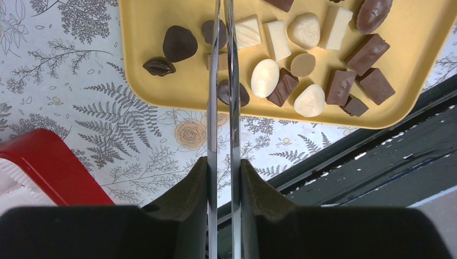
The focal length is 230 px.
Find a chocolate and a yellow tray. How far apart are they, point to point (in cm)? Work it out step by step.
Chocolate: pixel (373, 47), depth ≈ 21.6 cm
Yellow tray: pixel (416, 27), depth ≈ 22.2 cm
Gap across the image ≈ 5.0 cm
Depth gap = 22.2 − 21.6 = 0.6 cm
Total distance = √(gap across the image² + depth gap²) = √(5.0² + 0.6²) = 5.0 cm
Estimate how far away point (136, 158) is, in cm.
30.0
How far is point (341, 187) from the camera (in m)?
0.315
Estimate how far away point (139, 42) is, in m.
0.232
